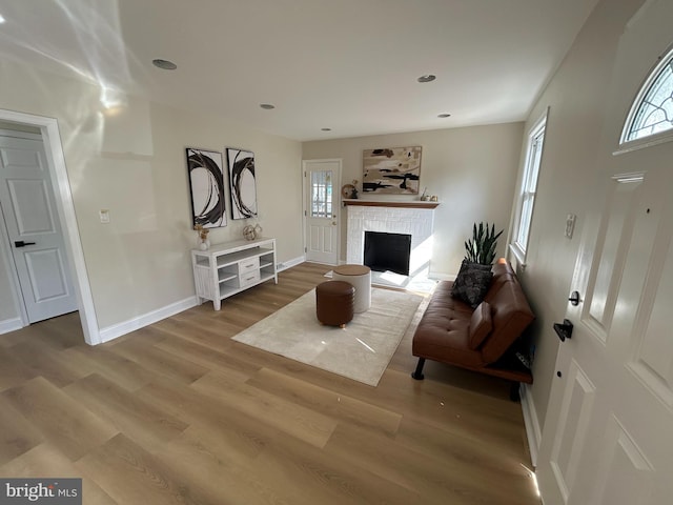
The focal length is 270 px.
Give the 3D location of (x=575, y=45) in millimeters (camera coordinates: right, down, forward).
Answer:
(1539, -1329, 1729)

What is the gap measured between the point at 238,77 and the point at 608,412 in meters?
3.09

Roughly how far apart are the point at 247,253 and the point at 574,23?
3992 mm

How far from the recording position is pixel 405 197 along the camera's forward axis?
15.5 feet

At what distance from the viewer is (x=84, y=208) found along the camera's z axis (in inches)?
100.0

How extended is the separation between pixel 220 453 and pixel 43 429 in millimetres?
1206

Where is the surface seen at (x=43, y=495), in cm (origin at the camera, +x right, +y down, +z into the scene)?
(-152, 125, 139)

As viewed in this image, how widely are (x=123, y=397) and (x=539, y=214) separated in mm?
3591

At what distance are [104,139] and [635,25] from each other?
3.71 metres

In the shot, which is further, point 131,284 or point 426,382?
point 131,284

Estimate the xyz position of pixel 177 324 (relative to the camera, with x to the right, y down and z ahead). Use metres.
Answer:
(-1.85, 0.84, 3.12)

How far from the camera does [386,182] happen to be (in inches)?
188

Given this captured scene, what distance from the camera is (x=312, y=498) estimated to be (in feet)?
4.49

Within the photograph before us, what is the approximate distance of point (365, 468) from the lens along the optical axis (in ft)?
4.97

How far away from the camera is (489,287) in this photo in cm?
270

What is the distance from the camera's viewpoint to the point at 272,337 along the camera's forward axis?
9.36 ft

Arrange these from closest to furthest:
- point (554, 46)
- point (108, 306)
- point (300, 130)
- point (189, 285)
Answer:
1. point (554, 46)
2. point (108, 306)
3. point (189, 285)
4. point (300, 130)

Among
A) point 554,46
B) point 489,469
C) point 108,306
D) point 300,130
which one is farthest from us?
point 300,130

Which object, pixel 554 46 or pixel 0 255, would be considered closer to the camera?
pixel 554 46

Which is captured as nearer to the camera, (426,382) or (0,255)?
(426,382)

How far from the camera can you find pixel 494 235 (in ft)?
13.8

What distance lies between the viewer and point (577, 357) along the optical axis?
1.09 metres

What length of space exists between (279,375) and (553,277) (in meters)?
2.14
